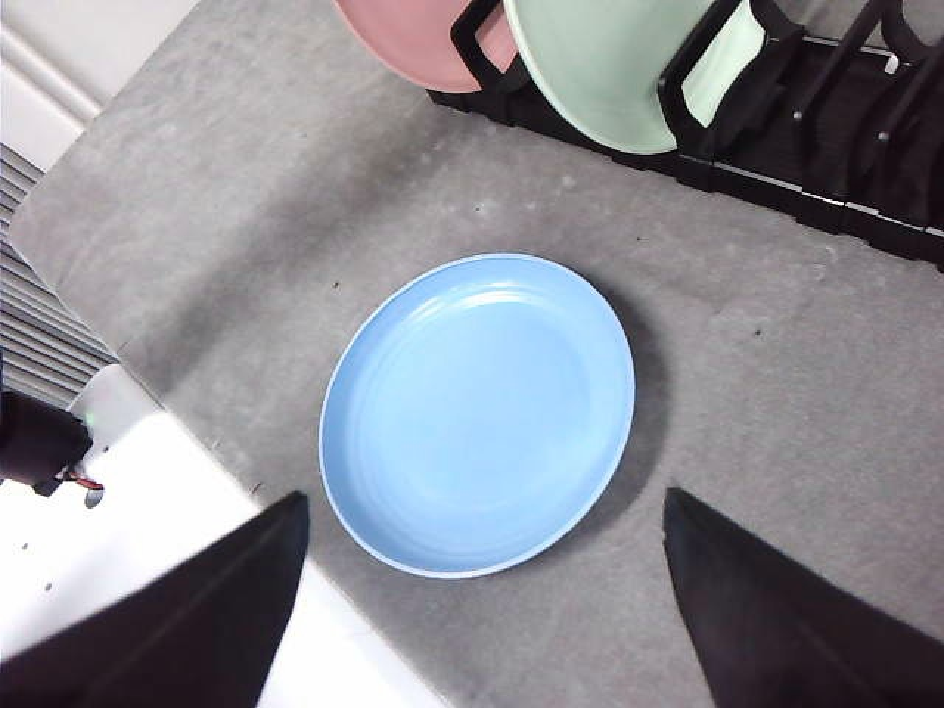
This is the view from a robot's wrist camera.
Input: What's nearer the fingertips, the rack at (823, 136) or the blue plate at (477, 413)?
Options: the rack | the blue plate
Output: the blue plate
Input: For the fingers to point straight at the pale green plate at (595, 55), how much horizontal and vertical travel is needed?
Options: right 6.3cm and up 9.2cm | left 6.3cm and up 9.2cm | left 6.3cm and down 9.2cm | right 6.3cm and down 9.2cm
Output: right 6.3cm and up 9.2cm
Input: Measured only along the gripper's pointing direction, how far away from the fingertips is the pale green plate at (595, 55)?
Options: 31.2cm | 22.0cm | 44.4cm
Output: 31.2cm
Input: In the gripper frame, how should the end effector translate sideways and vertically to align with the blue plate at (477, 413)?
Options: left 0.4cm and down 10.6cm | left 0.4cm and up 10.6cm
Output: left 0.4cm and down 10.6cm
